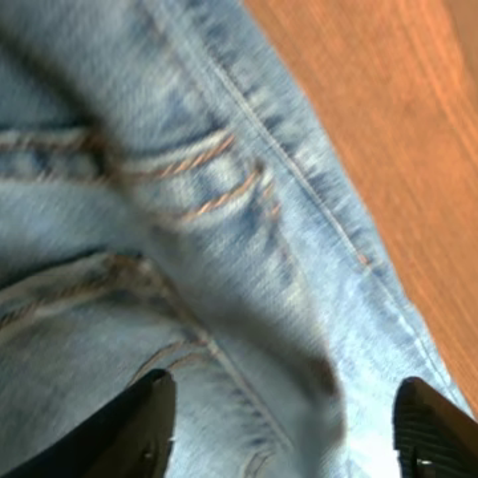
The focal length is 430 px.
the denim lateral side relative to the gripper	Left
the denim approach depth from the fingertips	8.0 cm
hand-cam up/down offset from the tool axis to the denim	Up by 0.2 cm
